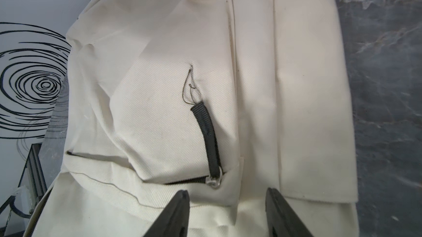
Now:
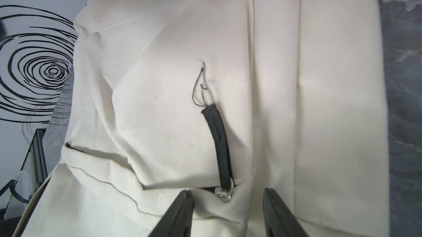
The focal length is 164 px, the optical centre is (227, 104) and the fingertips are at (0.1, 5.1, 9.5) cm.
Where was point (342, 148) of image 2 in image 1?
[316, 130]
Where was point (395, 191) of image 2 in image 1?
[362, 163]
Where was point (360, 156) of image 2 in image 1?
[331, 136]
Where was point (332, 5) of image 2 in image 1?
[300, 8]
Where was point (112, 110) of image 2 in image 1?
[109, 115]
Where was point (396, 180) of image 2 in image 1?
[362, 154]
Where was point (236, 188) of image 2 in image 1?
[224, 175]
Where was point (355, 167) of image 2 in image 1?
[327, 146]
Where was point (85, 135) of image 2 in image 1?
[85, 141]
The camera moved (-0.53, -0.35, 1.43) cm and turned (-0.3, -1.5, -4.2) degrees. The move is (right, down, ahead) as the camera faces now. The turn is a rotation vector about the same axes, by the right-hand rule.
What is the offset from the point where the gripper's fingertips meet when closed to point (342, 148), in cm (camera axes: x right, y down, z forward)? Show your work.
Same point in image 1: (316, 130)
Lens distortion: small
With the camera's turn undone = (316, 130) rotated by (0.3, 1.5, 4.2) degrees = (319, 136)
Parallax in x = 319 - 342 = -23 px
Pixels from centre = 319 - 227 = 92 px
Depth = (focal length * move right - pixels from centre * move ahead) / parallax = (164 * (-0.53) - 92 * 1.43) / (-23) = (-86.92 - 131.56) / (-23) = -218.48 / (-23) = 9.5 cm
Right of the camera ~ 6.8 cm
Down from the camera ~ 2.4 cm
From the fingertips = (right, down, depth) - fingertips = (6.8, 2.4, 9.5) - (0.1, 5.1, 9.5) = (6.7, -2.7, 0.0) cm
Between the fingers? no
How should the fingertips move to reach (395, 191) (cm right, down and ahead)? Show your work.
Same point in image 1: (362, 163)
Lens distortion: small
With the camera's turn undone = (362, 163) rotated by (0.3, 1.5, 4.2) degrees = (364, 173)
Parallax in x = 364 - 395 = -31 px
Pixels from centre = 364 - 227 = 137 px
Depth = (focal length * move right - pixels from centre * move ahead) / parallax = (164 * (-0.53) - 137 * 1.43) / (-31) = (-86.92 - 195.91) / (-31) = -282.83 / (-31) = 9.1 cm
Right of the camera ~ 9.4 cm
Down from the camera ~ 4.6 cm
From the fingertips = (right, down, depth) - fingertips = (9.4, 4.6, 9.1) - (0.1, 5.1, 9.5) = (9.3, -0.5, -0.4) cm
Between the fingers? no
